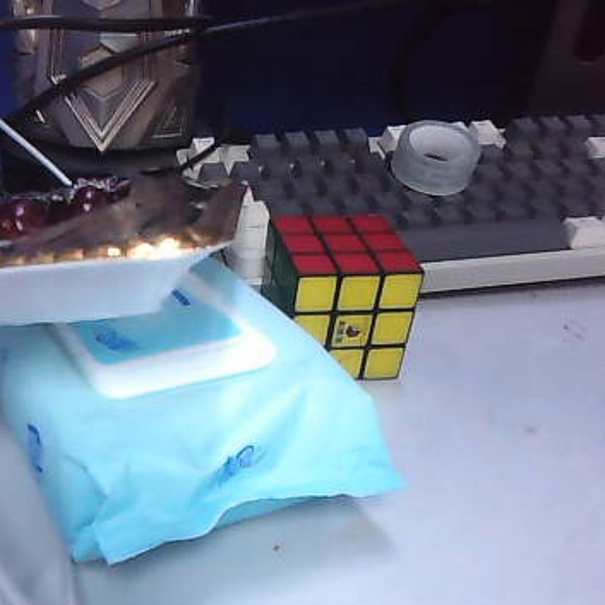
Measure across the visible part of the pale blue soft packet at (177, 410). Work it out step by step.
Actual size ≈ 11.1 cm
Edge pixels: (30, 454), (336, 364)
Size in the image = √((336 - 30)² + (454 - 364)²) = 319 px
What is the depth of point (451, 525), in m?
0.284
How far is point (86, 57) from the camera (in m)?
0.457
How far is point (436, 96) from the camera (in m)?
0.593
